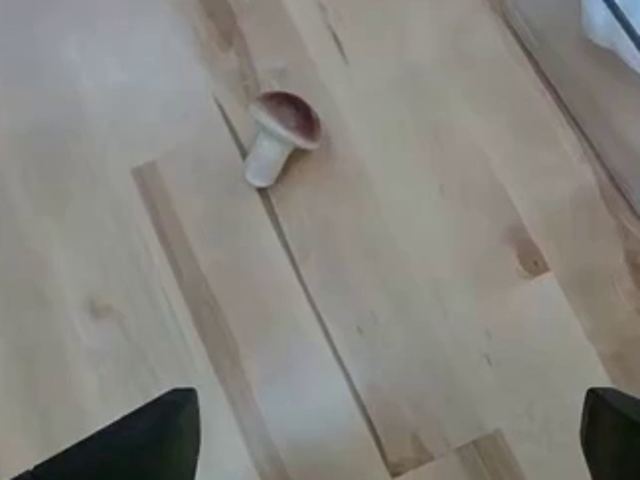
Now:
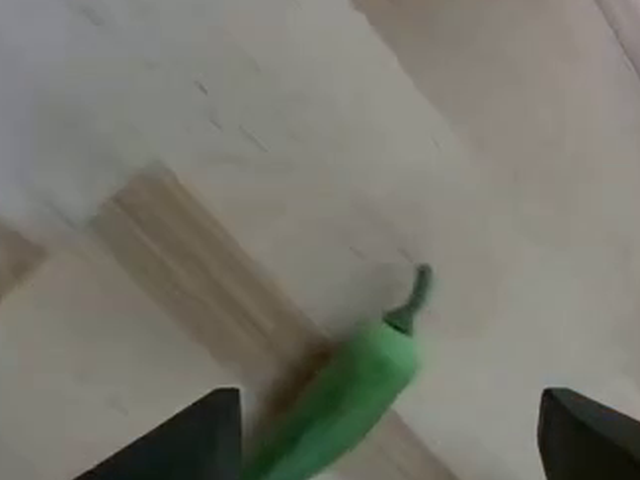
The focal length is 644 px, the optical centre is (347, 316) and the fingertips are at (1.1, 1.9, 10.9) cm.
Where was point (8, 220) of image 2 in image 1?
[420, 437]
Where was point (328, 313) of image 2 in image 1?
out of view
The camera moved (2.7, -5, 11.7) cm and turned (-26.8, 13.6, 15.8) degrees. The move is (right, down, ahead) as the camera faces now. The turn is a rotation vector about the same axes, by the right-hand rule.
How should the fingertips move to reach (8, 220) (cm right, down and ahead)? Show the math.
In image 1: (420, 437)
Lens distortion: small
Without the rotation = (420, 437) rotated by (26.8, -13.6, -15.8) degrees = (253, 128)
Shift in x = 253 - 8 = 245 px
Pixels from centre = 253 - 347 = -94 px
Depth = (focal length · move right - pixels from centre · move ahead) / shift = (644 · 2.7 - (-94) · 11.7) / 245 = (1738.8 - (-1099.8)) / 245 = 2838.6 / 245 = 11.6 cm
Right of the camera = (x - centre x) · depth / focal length = (8 - 347) · 11.6 / 644 = -6.1 cm
Down from the camera = (y - centre y) · depth / focal length = (220 - 316) · 11.6 / 644 = -1.7 cm
From the fingertips = (right, down, depth) - fingertips = (-6.1, -1.7, 11.6) - (1.1, 1.9, 10.9) = (-7.2, -3.6, 0.7) cm
Would closing now pinch that exact spot? no
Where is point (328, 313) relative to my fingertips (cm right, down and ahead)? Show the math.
In image 1: out of view, so can't triangulate
Depth ≈ 12.7 cm
Right of the camera = (x - centre x) · depth / focal length = (328 - 347) · 12.7 / 644 = -0.4 cm
Down from the camera = (y - centre y) · depth / focal length = (313 - 316) · 12.7 / 644 = -0.1 cm
From the fingertips = (right, down, depth) - fingertips = (-0.4, -0.1, 12.7) - (1.1, 1.9, 10.9) = (-1.5, -2.0, 1.8) cm
Would closing now pinch that exact spot? no
